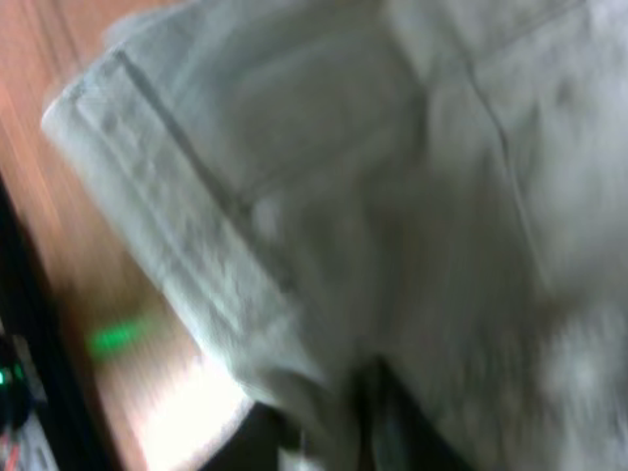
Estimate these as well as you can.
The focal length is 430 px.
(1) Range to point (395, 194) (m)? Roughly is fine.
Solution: I'd estimate 0.12m.
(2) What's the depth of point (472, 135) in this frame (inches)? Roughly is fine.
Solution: 5in, roughly.
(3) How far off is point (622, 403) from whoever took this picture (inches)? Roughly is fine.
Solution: Depth: 4in.
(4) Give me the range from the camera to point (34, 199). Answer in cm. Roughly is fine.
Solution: That's 29cm.
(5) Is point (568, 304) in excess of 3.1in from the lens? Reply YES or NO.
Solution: YES
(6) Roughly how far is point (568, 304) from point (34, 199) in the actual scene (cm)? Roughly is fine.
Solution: Straight line: 31cm.
